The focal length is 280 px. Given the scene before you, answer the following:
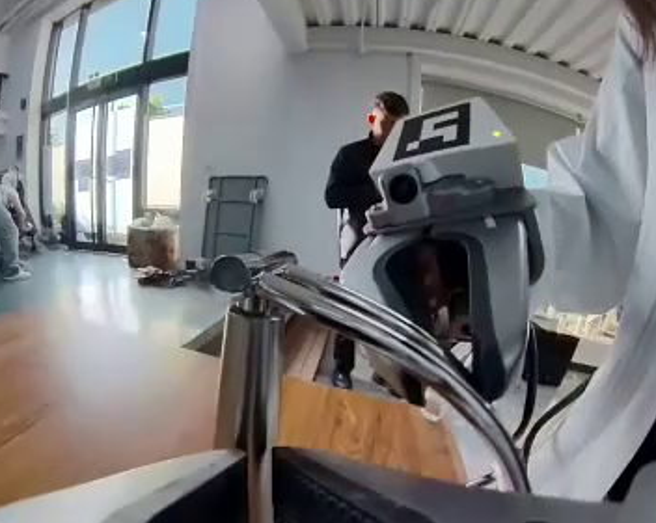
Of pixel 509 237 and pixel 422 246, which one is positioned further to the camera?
pixel 422 246

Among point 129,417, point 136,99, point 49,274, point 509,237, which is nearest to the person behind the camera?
point 509,237

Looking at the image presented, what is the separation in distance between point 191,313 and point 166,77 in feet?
10.806

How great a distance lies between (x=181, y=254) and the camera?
3.050 meters

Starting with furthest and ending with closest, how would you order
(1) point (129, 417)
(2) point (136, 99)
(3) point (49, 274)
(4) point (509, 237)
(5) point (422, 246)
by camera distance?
(2) point (136, 99)
(3) point (49, 274)
(1) point (129, 417)
(5) point (422, 246)
(4) point (509, 237)

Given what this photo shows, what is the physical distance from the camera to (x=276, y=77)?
2.699 m

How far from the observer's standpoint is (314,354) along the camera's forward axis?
200.1 cm

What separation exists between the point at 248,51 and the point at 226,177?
1423 mm

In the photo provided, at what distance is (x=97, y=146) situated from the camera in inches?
130.04

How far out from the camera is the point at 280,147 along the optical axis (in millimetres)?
2794

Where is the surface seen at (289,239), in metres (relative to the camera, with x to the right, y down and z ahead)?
(-0.382, -0.233, 2.880)

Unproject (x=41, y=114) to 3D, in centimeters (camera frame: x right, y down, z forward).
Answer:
(-486.1, -302.9, 329.4)

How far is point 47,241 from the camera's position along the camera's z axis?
3.419 metres

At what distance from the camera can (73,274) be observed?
7.810ft

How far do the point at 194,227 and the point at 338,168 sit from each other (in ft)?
6.943

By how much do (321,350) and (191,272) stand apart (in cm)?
168.0

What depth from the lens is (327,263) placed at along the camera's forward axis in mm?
2861

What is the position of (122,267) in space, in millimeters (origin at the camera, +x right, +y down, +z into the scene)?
(-2530, -15, 2915)

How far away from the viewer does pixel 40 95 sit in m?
3.177

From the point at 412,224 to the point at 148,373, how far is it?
0.492 metres

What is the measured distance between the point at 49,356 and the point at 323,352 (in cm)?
188.8

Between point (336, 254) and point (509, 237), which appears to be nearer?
point (509, 237)

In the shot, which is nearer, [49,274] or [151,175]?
[49,274]
